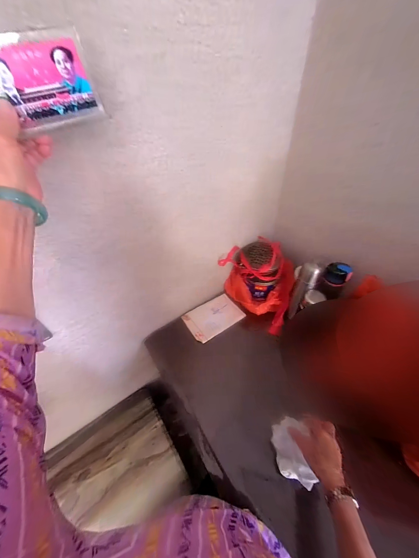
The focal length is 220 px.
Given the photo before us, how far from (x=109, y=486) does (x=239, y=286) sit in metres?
0.766

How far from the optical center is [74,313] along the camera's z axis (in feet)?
1.706

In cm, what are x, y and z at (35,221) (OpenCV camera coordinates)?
(-21.7, -7.2, 26.8)

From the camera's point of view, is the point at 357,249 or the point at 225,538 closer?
the point at 225,538

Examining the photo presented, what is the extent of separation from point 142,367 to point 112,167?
0.767 metres

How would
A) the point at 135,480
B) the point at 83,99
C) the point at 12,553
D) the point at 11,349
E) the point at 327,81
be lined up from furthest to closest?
the point at 135,480 → the point at 327,81 → the point at 83,99 → the point at 11,349 → the point at 12,553

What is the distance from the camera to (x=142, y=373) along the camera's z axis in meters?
0.893

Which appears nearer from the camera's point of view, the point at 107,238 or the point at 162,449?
the point at 107,238

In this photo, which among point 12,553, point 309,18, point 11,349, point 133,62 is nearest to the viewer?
point 12,553

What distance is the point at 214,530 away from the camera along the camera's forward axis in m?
0.242

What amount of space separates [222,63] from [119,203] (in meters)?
0.329

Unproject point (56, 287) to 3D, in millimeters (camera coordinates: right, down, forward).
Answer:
(-327, 18, 459)

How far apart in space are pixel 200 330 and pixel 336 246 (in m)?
0.484

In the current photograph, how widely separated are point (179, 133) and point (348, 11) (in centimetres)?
44.0

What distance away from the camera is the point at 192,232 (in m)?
0.596

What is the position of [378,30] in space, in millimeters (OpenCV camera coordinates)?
(328, -482, 418)

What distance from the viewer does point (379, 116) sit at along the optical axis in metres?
0.432

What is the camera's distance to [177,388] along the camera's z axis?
0.671 m

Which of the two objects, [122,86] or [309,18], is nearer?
[122,86]

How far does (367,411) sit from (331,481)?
0.205m

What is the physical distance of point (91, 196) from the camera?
0.405 m

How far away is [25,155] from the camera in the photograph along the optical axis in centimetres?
27.8

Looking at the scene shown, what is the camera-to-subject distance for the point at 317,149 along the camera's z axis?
56.7 cm
